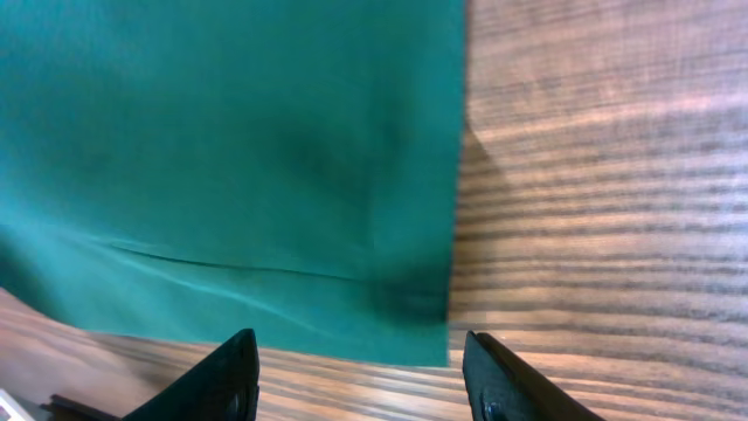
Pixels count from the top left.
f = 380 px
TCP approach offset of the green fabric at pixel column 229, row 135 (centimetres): 4.9
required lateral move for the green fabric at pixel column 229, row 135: left
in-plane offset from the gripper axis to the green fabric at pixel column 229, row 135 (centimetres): 4.6 to the left, 4.2 up
